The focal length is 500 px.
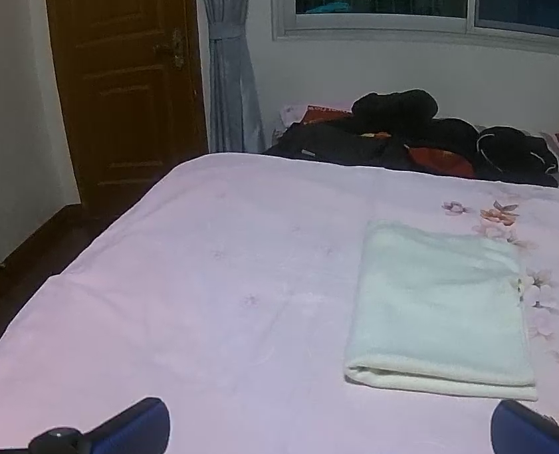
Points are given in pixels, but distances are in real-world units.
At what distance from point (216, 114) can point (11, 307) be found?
4.217ft

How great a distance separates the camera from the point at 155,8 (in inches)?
88.19

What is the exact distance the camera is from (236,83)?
86.58 inches

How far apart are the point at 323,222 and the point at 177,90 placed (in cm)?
189.9

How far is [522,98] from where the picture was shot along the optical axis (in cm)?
210.0

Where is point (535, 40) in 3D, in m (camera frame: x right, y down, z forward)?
(1.164, -0.918, 1.989)

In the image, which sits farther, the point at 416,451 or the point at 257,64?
the point at 257,64

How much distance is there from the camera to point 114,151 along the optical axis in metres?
2.644

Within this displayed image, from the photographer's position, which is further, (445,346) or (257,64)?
(257,64)

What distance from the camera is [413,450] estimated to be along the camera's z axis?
0.998 feet

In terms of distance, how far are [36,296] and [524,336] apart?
0.534 m

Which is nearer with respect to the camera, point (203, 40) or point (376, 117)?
point (376, 117)

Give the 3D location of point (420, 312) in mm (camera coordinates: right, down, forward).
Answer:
(120, 72, 407)

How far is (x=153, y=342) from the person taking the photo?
1.487 ft

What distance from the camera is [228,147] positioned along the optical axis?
2.336 metres

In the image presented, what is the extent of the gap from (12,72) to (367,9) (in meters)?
1.823

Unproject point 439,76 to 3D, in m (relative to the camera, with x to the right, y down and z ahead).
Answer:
(0.727, -0.721, 2.159)

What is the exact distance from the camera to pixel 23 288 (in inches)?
83.08

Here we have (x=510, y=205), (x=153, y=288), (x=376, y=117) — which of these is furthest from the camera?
(x=376, y=117)

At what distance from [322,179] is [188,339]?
487mm

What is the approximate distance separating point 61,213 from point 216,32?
1.432 meters

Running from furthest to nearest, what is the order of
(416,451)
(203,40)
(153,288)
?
(203,40), (153,288), (416,451)

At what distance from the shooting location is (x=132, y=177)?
2693 mm
